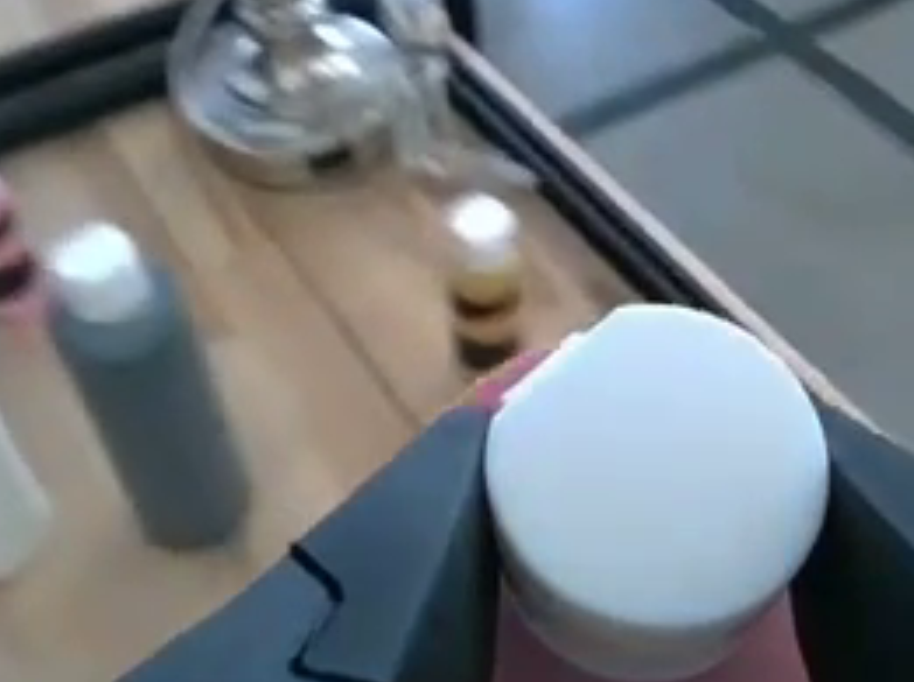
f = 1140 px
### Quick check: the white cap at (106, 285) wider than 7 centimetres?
No

